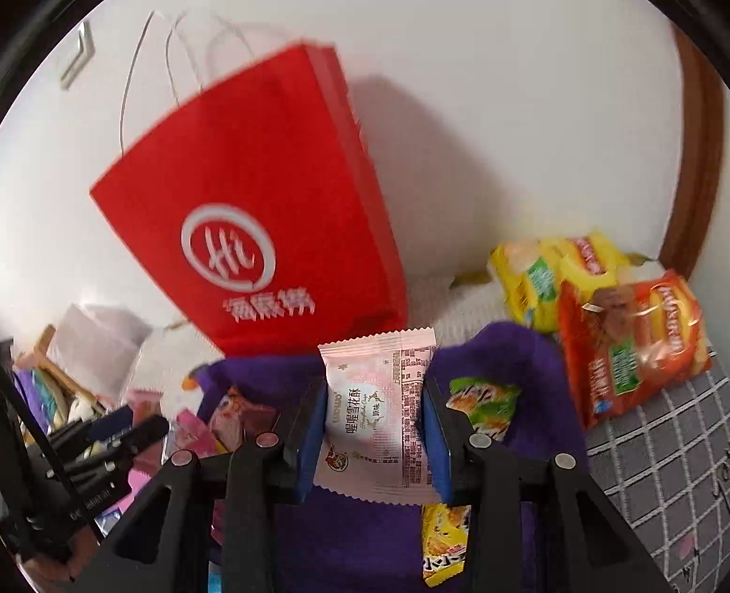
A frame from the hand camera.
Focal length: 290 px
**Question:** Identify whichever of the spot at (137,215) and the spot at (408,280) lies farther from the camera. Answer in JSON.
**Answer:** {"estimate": "spot at (408,280)"}

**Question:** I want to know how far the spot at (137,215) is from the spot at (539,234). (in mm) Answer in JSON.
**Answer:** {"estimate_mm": 428}

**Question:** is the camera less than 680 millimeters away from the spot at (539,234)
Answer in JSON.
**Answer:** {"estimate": true}

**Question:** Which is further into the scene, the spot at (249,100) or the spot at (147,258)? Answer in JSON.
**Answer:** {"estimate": "spot at (147,258)"}

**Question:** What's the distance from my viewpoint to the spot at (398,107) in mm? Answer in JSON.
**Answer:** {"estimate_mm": 233}

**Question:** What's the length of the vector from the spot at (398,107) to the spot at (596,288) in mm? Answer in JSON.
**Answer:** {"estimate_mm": 255}

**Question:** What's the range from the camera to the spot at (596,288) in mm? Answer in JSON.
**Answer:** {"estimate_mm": 212}

